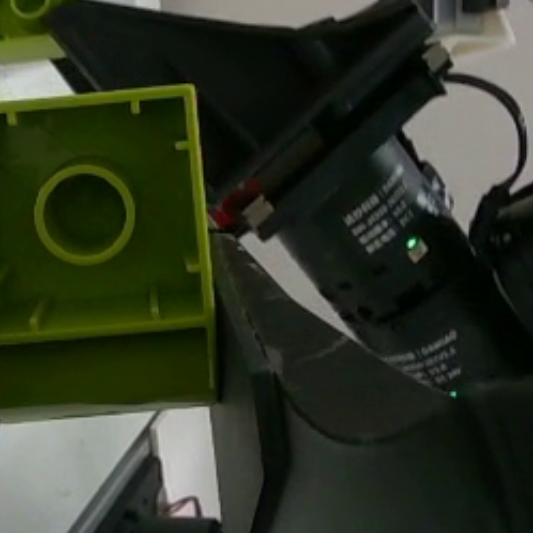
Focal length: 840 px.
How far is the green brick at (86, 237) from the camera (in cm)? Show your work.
True span ≈ 4.5 cm
Opposite edges: (73, 98), (103, 411)
Span in pixels = sqrt((103 - 73)^2 + (411 - 98)^2) = 314 px
Distance from the camera = focal length * true span / span in pixels = 840 * 4.5 / 314 = 12.0 cm
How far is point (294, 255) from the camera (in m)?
0.305
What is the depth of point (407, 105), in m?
0.275
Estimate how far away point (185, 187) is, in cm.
11.9
